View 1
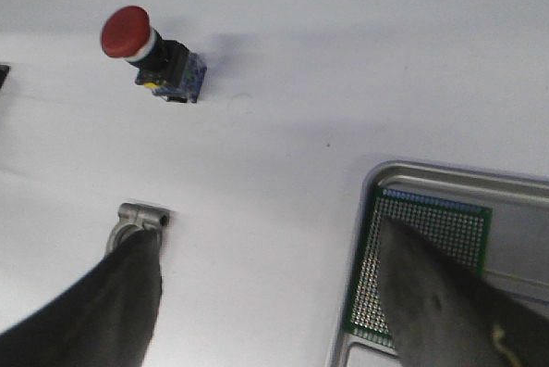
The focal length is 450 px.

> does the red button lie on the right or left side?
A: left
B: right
A
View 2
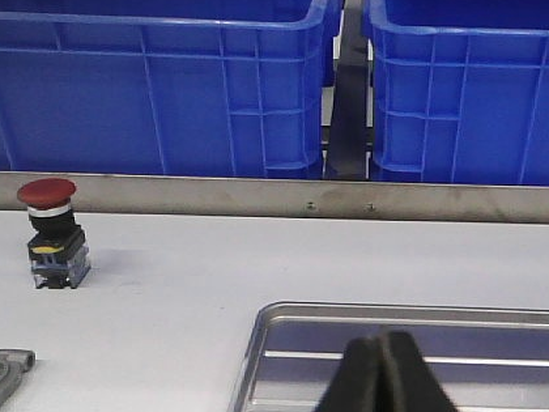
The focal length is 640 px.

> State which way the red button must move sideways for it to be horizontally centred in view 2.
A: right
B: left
A
